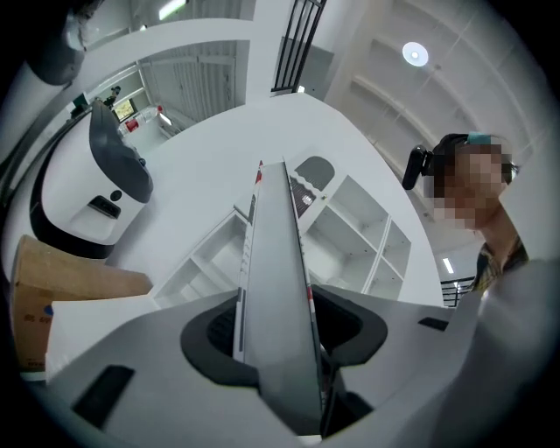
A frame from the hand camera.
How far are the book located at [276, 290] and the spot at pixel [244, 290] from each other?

2.2 centimeters

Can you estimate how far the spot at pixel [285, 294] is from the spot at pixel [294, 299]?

0.7 centimeters

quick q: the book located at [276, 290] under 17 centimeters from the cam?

yes

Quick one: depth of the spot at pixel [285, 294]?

8.3 centimeters

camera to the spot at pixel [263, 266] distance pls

9.6 centimeters

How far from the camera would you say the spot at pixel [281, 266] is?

9.6 centimeters

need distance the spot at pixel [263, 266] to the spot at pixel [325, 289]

4.9 centimeters

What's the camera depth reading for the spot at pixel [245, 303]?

7.8 centimeters

